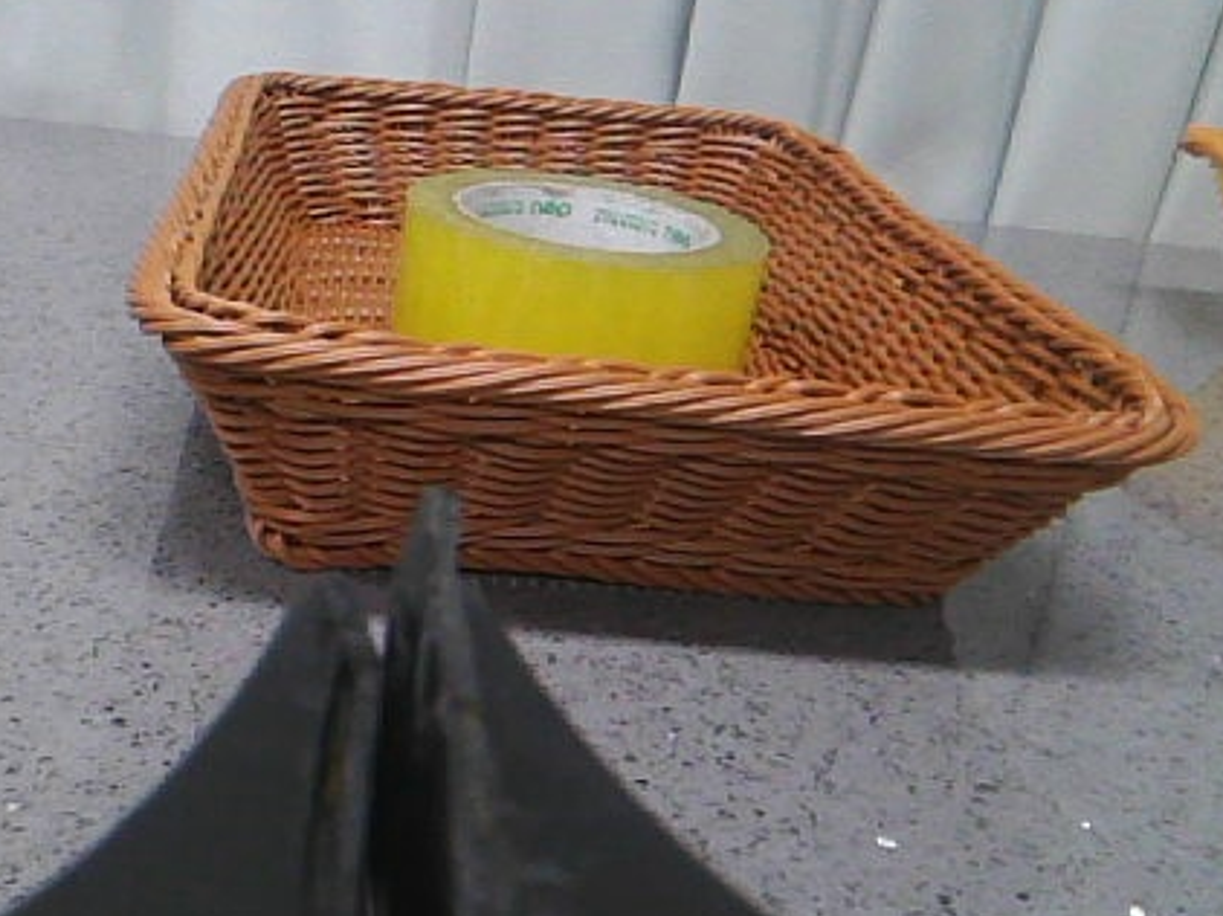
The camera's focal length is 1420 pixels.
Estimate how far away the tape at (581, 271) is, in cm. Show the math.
Actual span ≈ 10.5 cm
Edges: (402, 246), (759, 288)
Span in pixels = √((759 - 402)² + (288 - 246)²) = 359 px
Distance from the camera = focal length · actual span / span in pixels = 1420 · 10.5 / 359 = 41.5 cm
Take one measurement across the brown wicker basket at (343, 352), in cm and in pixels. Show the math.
Actual span ≈ 23.9 cm
Edges: (131, 308), (1165, 385)
Span in pixels = √((1165 - 131)² + (385 - 308)²) = 1037 px
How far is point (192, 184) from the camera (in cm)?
41.1
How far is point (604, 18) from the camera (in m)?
0.759
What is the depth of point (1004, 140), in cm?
80.5
